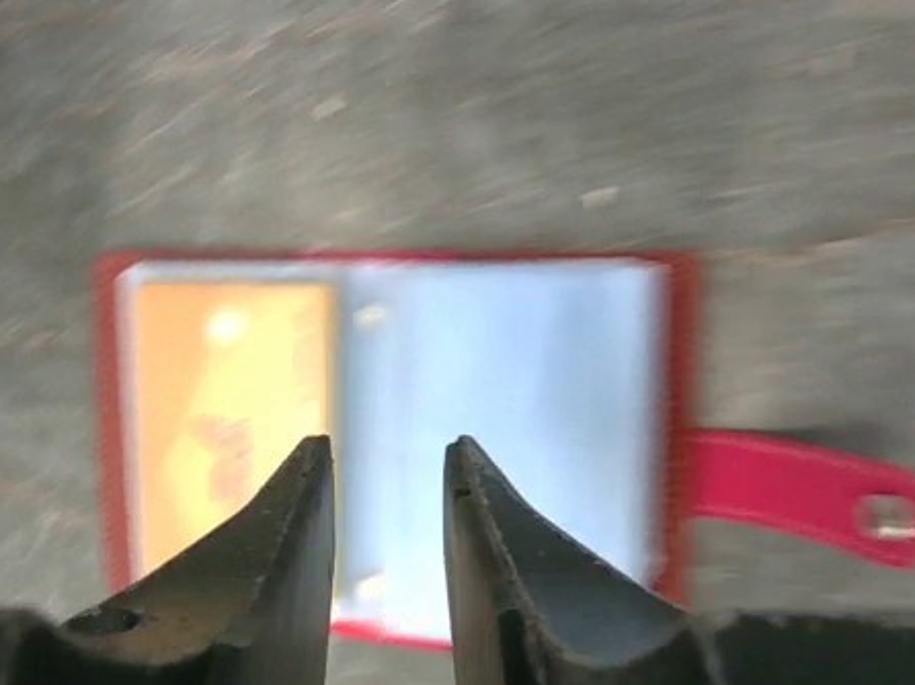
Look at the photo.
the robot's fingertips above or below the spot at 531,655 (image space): above
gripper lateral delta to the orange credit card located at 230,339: 4 centimetres left
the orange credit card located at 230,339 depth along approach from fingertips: 7 centimetres
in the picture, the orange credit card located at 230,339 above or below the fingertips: above
